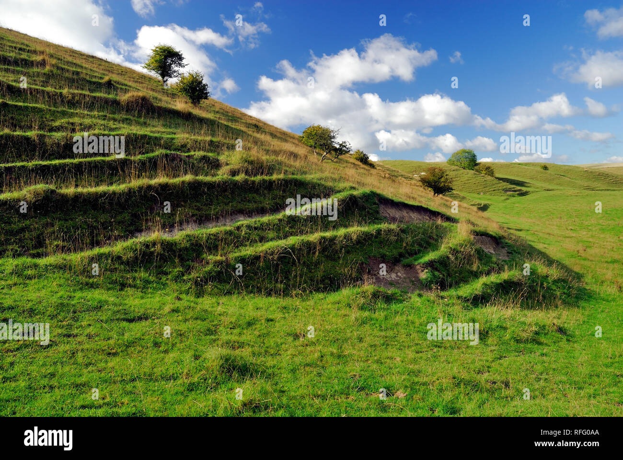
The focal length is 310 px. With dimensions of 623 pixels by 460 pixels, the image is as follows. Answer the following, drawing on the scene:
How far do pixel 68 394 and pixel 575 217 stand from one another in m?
46.0

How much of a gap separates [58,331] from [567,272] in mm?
22432

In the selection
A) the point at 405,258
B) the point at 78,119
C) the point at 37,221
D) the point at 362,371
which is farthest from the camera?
the point at 78,119

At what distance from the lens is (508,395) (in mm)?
6504

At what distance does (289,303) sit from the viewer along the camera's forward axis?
10008mm

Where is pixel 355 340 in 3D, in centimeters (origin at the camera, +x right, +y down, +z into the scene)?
(115, 292, 824)

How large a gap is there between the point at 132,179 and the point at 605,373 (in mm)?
17459

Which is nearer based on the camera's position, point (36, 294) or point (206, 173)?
point (36, 294)

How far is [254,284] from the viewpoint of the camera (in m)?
10.6

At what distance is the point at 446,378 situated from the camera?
684 cm

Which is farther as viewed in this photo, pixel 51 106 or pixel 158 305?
pixel 51 106

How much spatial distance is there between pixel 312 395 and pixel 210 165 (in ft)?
44.3

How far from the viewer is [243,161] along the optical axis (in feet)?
57.0

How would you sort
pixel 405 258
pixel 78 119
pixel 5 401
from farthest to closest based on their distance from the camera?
pixel 78 119
pixel 405 258
pixel 5 401

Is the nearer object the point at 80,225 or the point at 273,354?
the point at 273,354

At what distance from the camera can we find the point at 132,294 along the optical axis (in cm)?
887

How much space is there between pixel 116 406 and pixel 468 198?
5960 centimetres

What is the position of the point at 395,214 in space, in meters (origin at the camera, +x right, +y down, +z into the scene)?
(4.84, -0.87, 18.03)

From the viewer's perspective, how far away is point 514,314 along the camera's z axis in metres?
10.8

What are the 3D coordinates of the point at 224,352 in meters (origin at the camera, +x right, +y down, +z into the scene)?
(-1.83, 2.59, 6.62)

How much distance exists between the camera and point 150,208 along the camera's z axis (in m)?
12.8

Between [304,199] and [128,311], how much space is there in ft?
33.7

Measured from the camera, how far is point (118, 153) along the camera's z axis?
15109 millimetres
